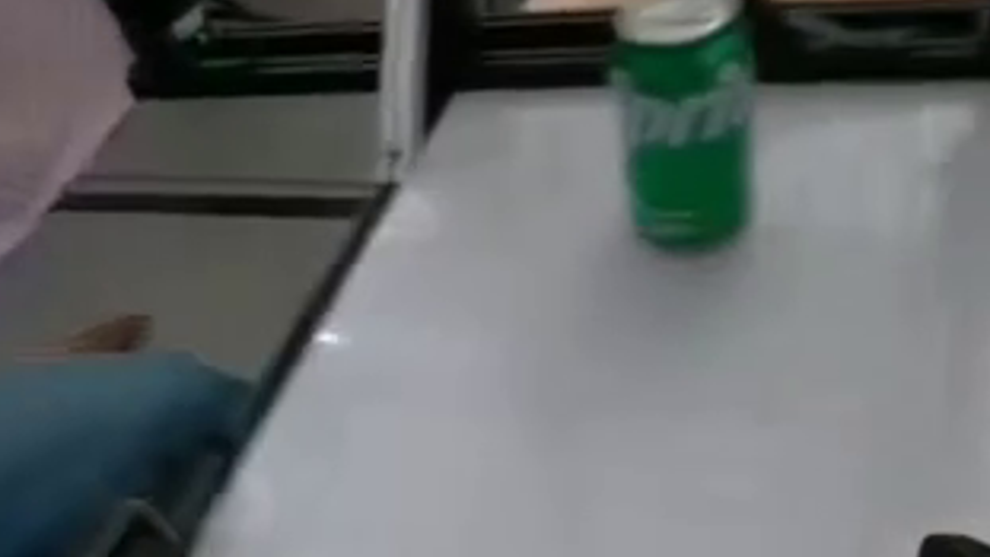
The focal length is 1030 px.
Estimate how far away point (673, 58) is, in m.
0.477
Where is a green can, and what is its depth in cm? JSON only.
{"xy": [679, 30], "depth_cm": 47.8}
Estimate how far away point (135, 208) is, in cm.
240.2
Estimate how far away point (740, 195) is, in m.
0.538
